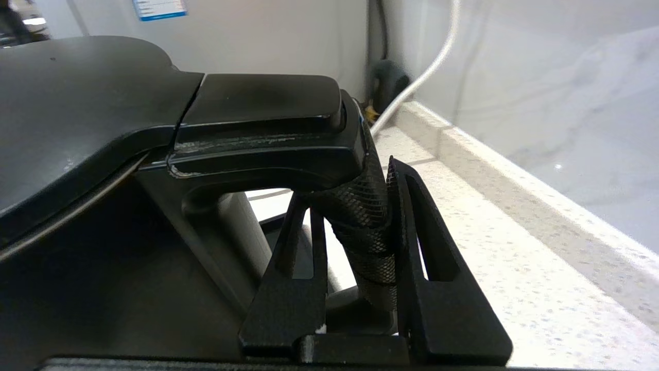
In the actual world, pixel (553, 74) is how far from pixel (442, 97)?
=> ~14.7cm
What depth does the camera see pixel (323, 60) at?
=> ~44.3cm
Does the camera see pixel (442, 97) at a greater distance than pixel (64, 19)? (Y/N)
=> Y
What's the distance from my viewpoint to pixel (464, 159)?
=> ~38.8cm
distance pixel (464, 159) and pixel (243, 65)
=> ~28.6cm
